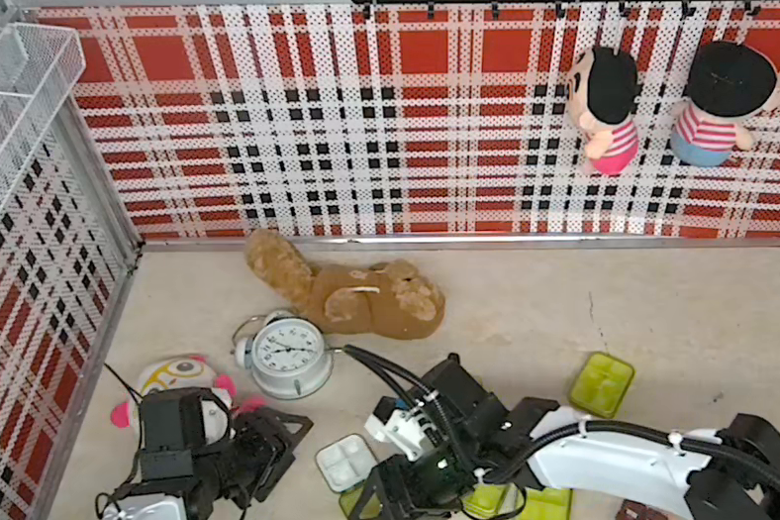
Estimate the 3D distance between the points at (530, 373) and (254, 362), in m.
0.398
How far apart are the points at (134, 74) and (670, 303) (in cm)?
87.6
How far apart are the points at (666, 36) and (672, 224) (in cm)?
36.9
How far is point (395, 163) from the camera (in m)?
1.181
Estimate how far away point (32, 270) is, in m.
1.003
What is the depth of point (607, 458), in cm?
59.4
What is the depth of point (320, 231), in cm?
127.8
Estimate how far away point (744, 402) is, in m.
1.046
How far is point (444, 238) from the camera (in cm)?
130.5
